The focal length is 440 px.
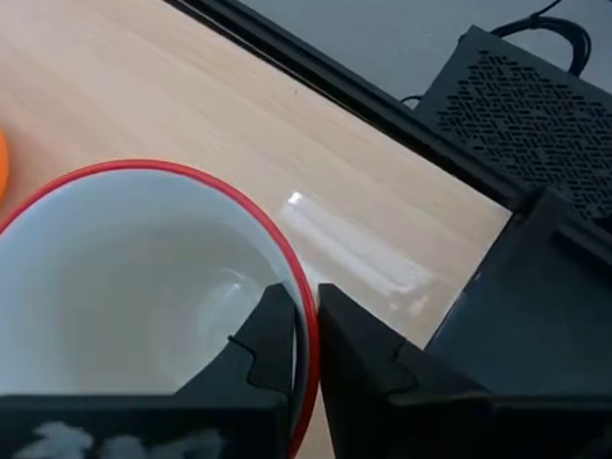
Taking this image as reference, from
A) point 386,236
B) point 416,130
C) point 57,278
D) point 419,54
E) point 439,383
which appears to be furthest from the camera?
point 419,54

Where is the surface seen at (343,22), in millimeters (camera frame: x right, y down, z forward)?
(109, -622, 1332)

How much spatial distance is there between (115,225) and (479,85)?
684 millimetres

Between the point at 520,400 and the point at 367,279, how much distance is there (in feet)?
0.57

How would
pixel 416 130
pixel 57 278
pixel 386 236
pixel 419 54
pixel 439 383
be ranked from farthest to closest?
pixel 419 54, pixel 416 130, pixel 386 236, pixel 57 278, pixel 439 383

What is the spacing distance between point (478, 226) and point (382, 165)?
54mm

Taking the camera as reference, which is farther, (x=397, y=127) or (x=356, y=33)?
(x=356, y=33)

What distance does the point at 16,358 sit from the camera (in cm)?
11.1

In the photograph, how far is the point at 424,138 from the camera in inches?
14.46

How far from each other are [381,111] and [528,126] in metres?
0.40

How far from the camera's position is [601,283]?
0.37m

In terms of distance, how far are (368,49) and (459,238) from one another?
1224 mm

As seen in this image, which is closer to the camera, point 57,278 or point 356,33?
point 57,278

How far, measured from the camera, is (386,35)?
1323mm

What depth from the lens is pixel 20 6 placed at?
0.23 metres

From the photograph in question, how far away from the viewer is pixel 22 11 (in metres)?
0.23

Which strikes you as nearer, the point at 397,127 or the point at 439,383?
the point at 439,383

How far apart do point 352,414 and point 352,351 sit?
0.01 m

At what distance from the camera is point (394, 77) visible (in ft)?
4.24

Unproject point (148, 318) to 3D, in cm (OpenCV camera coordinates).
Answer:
(-5.0, 2.8, 13.5)

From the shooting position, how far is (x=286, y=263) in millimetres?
98

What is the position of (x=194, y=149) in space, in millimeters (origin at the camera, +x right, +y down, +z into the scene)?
(-57, -41, 220)

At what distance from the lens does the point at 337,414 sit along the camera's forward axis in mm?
80
